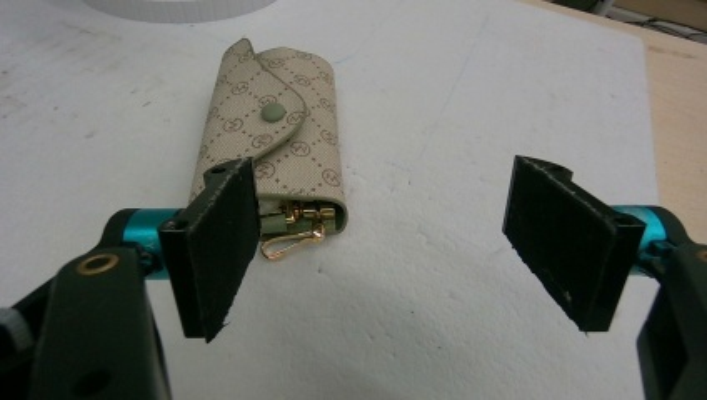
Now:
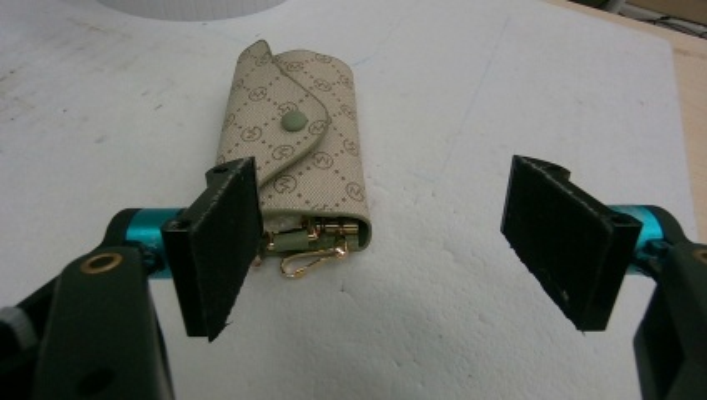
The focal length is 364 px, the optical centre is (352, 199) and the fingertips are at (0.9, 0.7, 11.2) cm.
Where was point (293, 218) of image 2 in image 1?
[272, 203]
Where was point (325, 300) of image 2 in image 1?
[304, 280]
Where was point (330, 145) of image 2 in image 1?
[308, 135]
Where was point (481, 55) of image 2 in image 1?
[459, 53]
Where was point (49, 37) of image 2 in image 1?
[41, 39]
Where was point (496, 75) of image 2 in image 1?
[473, 71]
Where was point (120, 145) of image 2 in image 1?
[109, 140]
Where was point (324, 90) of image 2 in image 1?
[303, 85]
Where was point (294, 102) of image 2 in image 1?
[274, 95]
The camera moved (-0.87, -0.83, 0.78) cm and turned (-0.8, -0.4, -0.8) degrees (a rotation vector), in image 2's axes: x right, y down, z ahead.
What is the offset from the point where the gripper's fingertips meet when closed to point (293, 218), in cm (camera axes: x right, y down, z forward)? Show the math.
Match in image 1: (272, 203)
Lens distortion: small
Without the rotation = (272, 203) rotated by (0.8, 0.4, 0.8) degrees = (275, 197)
Parallax in y = 197 - 218 = -21 px
Pixels from centre = 197 - 199 = -2 px
Depth = (focal length * move down - pixels from centre * move ahead) / parallax = (364 * (-0.83) - (-2) * 0.78) / (-21) = (-302.12 - (-1.56)) / (-21) = -300.56 / (-21) = 14.3 cm
Right of the camera = (x - centre x) * depth / focal length = (293 - 352) * 14.3 / 364 = -2.3 cm
Down from the camera = (y - centre y) * depth / focal length = (218 - 199) * 14.3 / 364 = 0.7 cm
Offset = (right, down, depth) - fingertips = (-2.3, 0.7, 14.3) - (0.9, 0.7, 11.2) = (-3.2, 0.0, 3.1) cm
Is that point where the fingertips would close? no
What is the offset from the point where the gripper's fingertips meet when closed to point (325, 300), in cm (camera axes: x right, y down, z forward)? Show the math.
Match in image 1: (304, 280)
Lens distortion: small
Without the rotation = (304, 280) rotated by (0.8, 0.4, 0.8) degrees = (306, 274)
Parallax in y = 274 - 300 = -26 px
Pixels from centre = 274 - 199 = 75 px
Depth = (focal length * move down - pixels from centre * move ahead) / parallax = (364 * (-0.83) - 75 * 0.78) / (-26) = (-302.12 - 58.5) / (-26) = -360.62 / (-26) = 13.9 cm
Right of the camera = (x - centre x) * depth / focal length = (325 - 352) * 13.9 / 364 = -1.0 cm
Down from the camera = (y - centre y) * depth / focal length = (300 - 199) * 13.9 / 364 = 3.9 cm
Offset = (right, down, depth) - fingertips = (-1.0, 3.9, 13.9) - (0.9, 0.7, 11.2) = (-1.9, 3.2, 2.7) cm
Is that point where the fingertips would close? no
